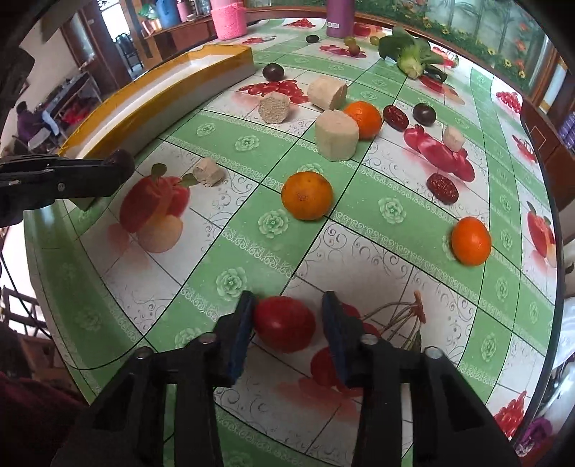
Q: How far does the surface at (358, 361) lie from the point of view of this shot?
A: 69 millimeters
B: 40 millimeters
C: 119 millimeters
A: A: 69 millimeters
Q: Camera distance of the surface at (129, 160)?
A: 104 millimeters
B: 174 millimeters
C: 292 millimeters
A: A: 104 millimeters
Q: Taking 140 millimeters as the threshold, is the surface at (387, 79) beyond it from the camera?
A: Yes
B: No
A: A: Yes
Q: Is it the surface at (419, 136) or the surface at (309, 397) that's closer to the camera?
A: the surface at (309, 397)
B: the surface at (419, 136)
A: A: the surface at (309, 397)
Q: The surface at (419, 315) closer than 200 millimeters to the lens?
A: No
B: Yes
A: B: Yes
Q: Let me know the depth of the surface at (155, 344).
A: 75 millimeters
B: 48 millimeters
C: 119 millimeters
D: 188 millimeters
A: C: 119 millimeters
